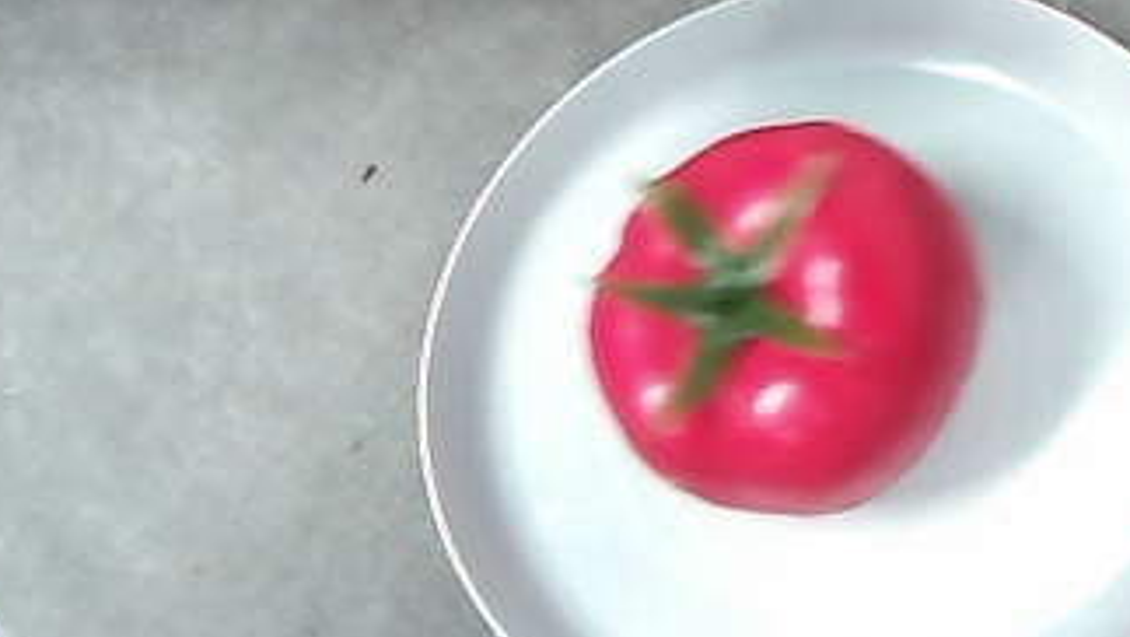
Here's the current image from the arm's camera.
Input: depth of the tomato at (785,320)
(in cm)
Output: 31 cm
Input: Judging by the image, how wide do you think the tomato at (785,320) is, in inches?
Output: 3 in
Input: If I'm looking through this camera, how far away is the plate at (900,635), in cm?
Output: 33 cm
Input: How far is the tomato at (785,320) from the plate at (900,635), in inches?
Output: 3 in
